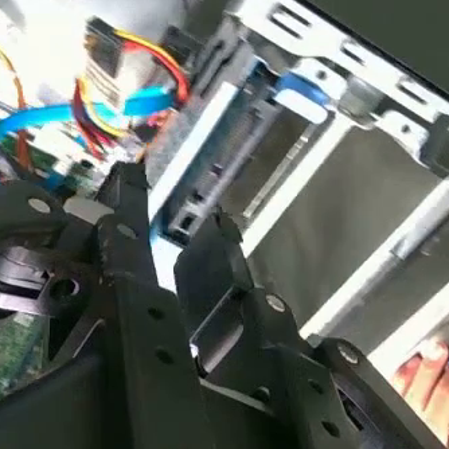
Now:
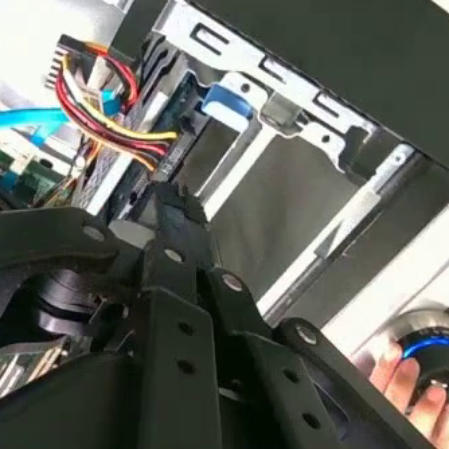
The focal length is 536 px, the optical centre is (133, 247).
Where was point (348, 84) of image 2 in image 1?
[440, 67]
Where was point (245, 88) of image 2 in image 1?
[321, 74]
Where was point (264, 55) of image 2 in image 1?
[346, 37]
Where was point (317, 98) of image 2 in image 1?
[402, 84]
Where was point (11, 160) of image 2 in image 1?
[55, 161]
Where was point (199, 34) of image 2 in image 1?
[277, 15]
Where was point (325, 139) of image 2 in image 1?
[405, 129]
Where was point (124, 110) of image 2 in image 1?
[175, 105]
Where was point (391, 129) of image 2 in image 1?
out of view
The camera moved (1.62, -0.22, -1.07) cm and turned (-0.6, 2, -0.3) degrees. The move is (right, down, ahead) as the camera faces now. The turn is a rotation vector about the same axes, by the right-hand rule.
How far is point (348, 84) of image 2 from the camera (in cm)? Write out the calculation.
Same point in image 1: (440, 67)
Lens distortion: small
Without the rotation = (440, 67) rotated by (0.6, -2, 0.3) degrees = (418, 66)
Shift in x = 418 − 348 = 70 px
Pixels from centre = 418 − 133 = 285 px
Depth = (focal length × move right − pixels from centre × move ahead) ÷ shift = (536 × 1.62 − 285 × (-1.07)) ÷ 70 = (868.32 − (-304.95)) ÷ 70 = 1173.27 ÷ 70 = 16.8 cm
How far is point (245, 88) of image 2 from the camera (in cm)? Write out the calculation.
Same point in image 1: (321, 74)
Lens distortion: small
Without the rotation = (321, 74) rotated by (0.6, -2, 0.3) degrees = (302, 71)
Shift in x = 302 − 245 = 57 px
Pixels from centre = 302 − 133 = 169 px
Depth = (focal length × move right − pixels from centre × move ahead) ÷ shift = (536 × 1.62 − 169 × (-1.07)) ÷ 57 = (868.32 − (-180.83)) ÷ 57 = 1049.15 ÷ 57 = 18.4 cm
